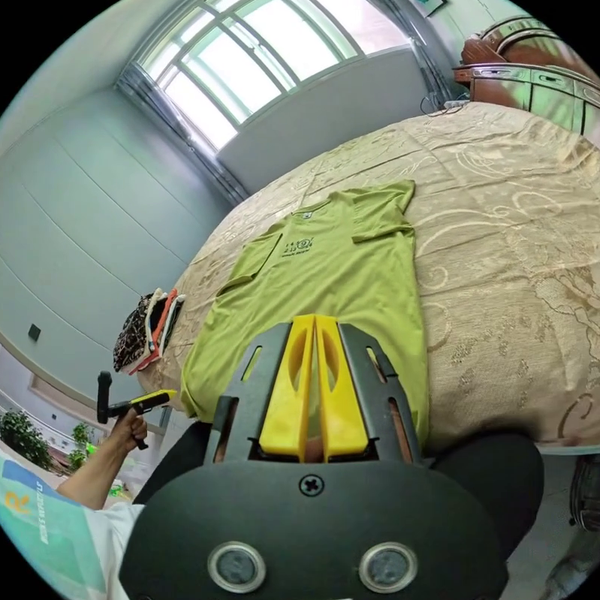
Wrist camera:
The surface at <234, 194> sits 2591 millimeters from the camera.
The surface at <265, 156> sits 2155 millimeters from the camera.
The surface at <352, 151> sits 1116 millimeters from the camera.
The surface at <482, 263> sits 263 millimeters from the camera.
The surface at <250, 258> sits 808 millimeters from the camera.
